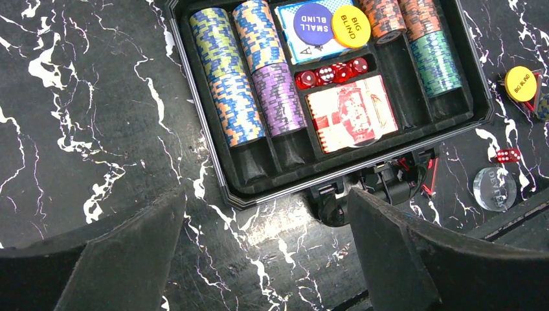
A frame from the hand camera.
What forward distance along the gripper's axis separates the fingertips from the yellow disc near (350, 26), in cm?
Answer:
Roughly 22.5 cm.
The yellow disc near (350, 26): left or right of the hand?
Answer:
Right.
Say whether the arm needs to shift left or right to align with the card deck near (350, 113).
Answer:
Right.
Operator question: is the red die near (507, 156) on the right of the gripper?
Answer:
Yep.
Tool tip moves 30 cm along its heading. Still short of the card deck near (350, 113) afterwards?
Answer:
Nope.
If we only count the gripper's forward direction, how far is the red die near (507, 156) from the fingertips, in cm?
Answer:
Roughly 15.3 cm.
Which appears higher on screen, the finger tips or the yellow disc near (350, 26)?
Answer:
The yellow disc near (350, 26).
